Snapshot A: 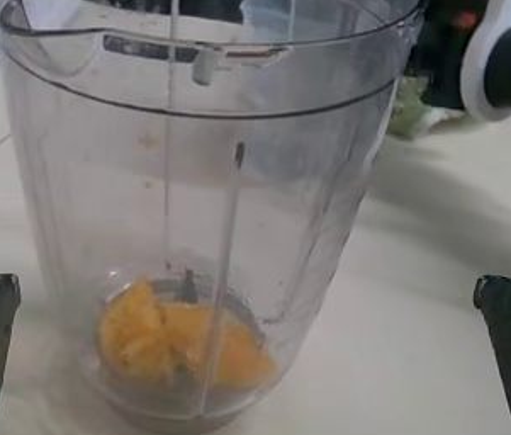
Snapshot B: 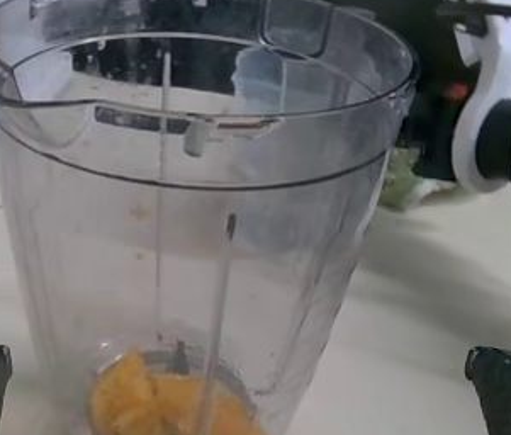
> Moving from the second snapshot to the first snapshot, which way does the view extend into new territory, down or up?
Down.
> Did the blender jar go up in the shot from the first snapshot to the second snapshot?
No.
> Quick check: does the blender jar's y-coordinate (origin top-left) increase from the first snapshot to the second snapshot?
Yes.
